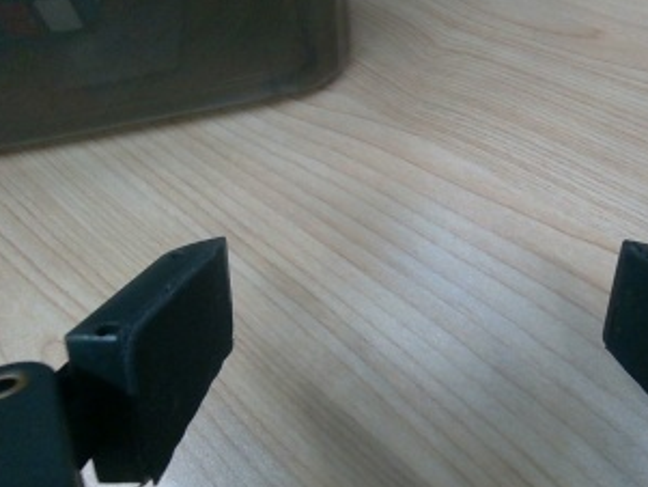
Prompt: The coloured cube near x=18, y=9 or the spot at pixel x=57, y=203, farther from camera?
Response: The spot at pixel x=57, y=203

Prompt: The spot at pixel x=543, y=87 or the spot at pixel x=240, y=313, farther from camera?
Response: The spot at pixel x=543, y=87

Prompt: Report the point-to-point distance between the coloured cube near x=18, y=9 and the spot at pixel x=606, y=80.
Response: About 19.9 cm

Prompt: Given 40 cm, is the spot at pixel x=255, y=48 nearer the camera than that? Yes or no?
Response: Yes

